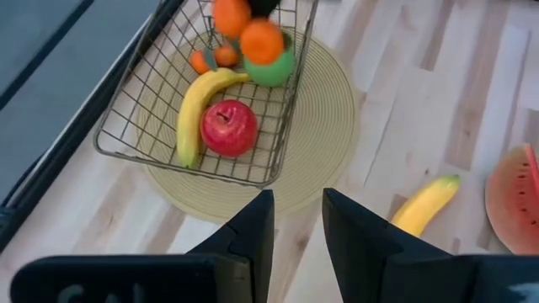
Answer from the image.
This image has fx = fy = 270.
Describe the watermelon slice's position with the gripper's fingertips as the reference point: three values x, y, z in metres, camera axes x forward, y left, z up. 0.238, -0.299, -0.028
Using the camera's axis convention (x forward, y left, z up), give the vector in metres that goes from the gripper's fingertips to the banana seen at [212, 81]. 0.327, 0.105, 0.136
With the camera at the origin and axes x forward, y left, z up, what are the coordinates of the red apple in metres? 0.370, 0.058, 0.049
